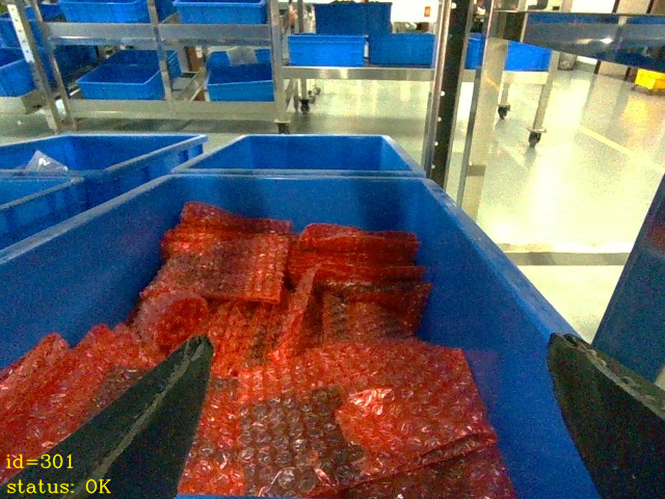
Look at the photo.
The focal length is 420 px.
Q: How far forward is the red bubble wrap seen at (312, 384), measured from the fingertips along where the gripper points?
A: 118mm
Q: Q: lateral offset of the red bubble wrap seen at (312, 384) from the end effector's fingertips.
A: left 28mm
